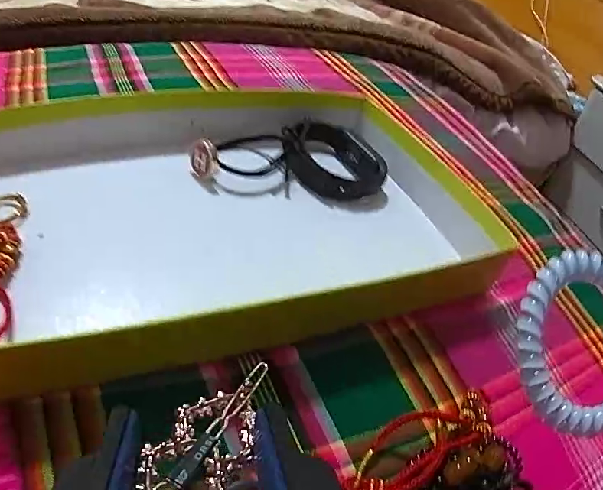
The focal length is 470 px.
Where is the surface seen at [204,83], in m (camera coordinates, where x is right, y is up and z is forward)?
(-0.069, 0.124, 0.339)

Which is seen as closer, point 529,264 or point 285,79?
point 529,264

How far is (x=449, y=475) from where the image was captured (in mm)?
143

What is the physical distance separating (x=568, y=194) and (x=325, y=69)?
75.5 centimetres

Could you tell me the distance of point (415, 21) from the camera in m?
0.979

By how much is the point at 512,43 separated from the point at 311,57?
0.719 m

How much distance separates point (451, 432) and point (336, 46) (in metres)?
0.541

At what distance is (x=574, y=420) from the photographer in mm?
108

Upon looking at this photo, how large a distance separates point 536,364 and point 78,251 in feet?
0.565

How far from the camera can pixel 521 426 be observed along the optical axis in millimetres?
182

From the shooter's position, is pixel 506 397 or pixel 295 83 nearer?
pixel 506 397

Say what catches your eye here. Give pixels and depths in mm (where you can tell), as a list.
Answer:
- rose-gold chain hair clip [194,464]
- brown blanket [125,1]
- black band [336,162]
- black hair tie [248,158]
- yellow-green tray [171,342]: 140 mm

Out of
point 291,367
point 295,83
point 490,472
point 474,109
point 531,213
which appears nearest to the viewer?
point 490,472

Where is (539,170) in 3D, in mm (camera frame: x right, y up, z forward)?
(500, 163, 883)

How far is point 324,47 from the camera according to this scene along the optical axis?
0.583 meters

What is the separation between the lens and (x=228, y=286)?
7.45 inches

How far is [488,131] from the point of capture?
0.764 meters

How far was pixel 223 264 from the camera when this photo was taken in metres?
0.198
